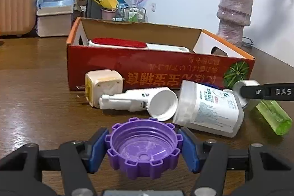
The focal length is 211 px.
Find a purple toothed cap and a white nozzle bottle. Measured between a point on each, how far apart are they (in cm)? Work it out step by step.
Purple toothed cap: pixel (143, 155), depth ~ 13.0 cm
White nozzle bottle: pixel (134, 103), depth ~ 26.0 cm
Gap in the image plane ~ 2.4 cm
Depth gap = 26.0 - 13.0 = 13.0 cm
Total distance = sqrt(gap in the image plane**2 + depth gap**2) = sqrt(2.4**2 + 13.0**2) = 13.2 cm
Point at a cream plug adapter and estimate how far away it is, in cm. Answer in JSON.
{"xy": [103, 87], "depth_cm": 26.0}
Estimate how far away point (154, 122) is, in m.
0.15
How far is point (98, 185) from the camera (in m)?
0.16
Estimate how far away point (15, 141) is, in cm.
18.7
